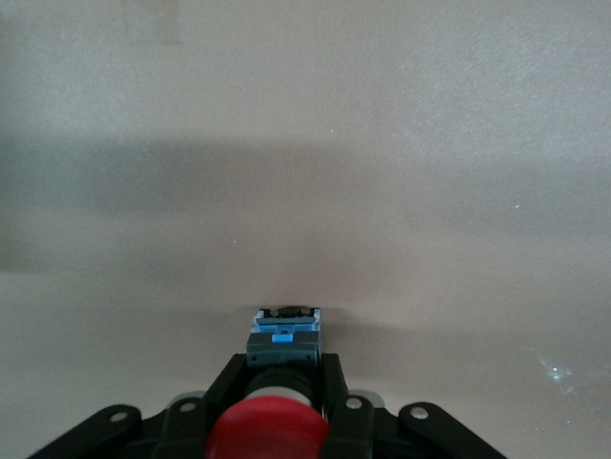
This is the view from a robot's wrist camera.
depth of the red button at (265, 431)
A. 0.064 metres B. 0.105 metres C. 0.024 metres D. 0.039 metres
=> B
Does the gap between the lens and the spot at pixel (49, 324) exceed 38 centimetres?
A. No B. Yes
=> A
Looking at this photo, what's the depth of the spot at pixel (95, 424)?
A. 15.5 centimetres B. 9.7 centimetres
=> B
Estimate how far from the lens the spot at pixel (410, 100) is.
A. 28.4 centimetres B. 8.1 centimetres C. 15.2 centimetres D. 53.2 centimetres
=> C
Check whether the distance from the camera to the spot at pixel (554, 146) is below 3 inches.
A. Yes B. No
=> B
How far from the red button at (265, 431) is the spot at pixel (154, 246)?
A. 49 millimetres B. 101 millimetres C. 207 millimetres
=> B
